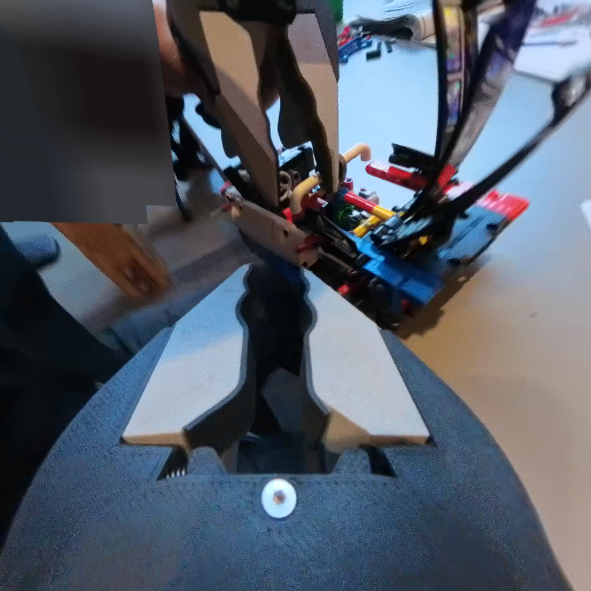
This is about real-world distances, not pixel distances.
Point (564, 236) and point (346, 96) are 0.33 m apart.
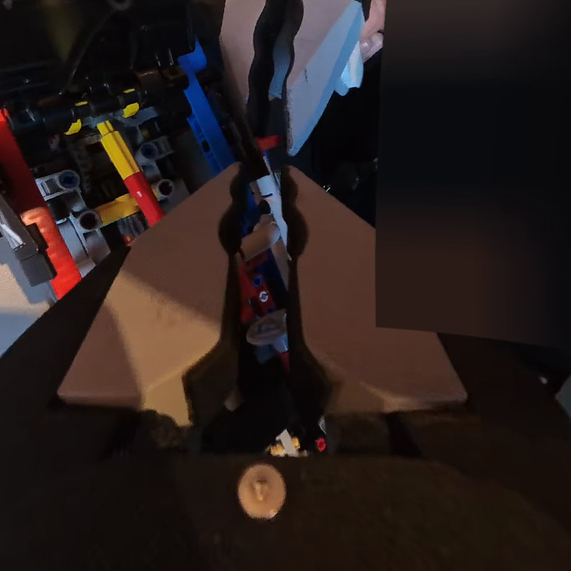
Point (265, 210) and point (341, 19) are 0.08 m apart.
